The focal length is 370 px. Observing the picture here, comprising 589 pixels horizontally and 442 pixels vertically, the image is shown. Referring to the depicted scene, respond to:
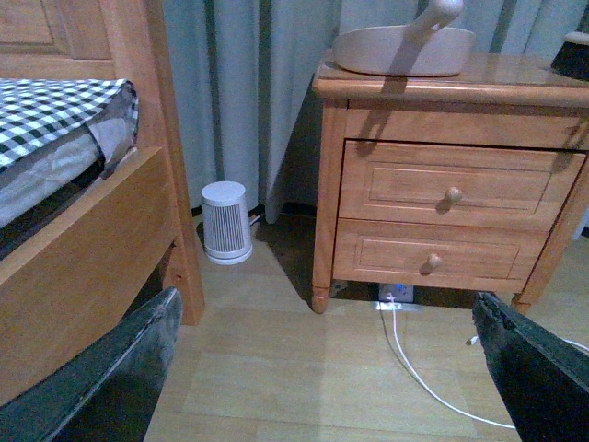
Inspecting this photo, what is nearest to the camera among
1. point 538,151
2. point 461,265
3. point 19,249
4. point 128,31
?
point 19,249

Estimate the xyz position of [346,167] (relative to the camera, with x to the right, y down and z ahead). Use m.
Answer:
(0.091, -0.102, 0.635)

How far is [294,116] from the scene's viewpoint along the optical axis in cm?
96.8

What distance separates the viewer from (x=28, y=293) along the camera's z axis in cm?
30.6

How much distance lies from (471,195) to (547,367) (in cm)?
62.1

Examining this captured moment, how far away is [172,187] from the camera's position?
58.9 centimetres

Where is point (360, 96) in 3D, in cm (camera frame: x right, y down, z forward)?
(9.9, -19.3, 54.6)

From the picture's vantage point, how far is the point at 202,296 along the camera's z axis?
0.812 m

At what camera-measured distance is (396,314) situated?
2.703 feet

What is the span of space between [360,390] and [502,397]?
0.638m

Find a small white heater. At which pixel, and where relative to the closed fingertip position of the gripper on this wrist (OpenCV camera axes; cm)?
[225, 224], offset (-17.4, -2.6, 79.1)

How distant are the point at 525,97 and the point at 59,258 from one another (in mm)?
620

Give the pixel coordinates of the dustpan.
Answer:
[404, 48]

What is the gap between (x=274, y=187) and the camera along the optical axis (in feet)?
3.382

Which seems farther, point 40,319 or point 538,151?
point 538,151

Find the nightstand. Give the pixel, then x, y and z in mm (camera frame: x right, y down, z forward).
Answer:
[451, 176], at (267, -84, 621)

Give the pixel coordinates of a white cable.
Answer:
(417, 376)

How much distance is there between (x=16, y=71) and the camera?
521 millimetres

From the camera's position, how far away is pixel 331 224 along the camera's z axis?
685mm

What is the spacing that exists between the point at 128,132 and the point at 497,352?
50.9cm

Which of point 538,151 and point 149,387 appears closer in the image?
point 149,387
